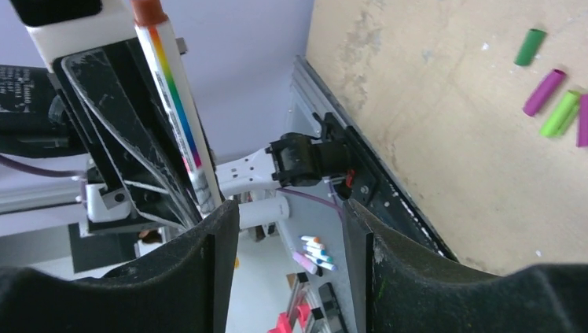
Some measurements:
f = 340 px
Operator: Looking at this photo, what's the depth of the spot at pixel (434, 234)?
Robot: 46.8 centimetres
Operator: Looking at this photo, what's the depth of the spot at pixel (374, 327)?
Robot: 9.1 centimetres
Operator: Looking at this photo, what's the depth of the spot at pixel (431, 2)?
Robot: 39.9 centimetres
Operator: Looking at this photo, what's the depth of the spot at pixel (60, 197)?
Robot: 86.0 centimetres
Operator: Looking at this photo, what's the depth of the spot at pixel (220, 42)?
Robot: 70.8 centimetres
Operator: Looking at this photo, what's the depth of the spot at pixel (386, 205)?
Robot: 54.9 centimetres
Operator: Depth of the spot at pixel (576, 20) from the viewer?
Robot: 26.6 centimetres
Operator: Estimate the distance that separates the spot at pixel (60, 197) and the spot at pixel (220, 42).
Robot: 57.8 centimetres
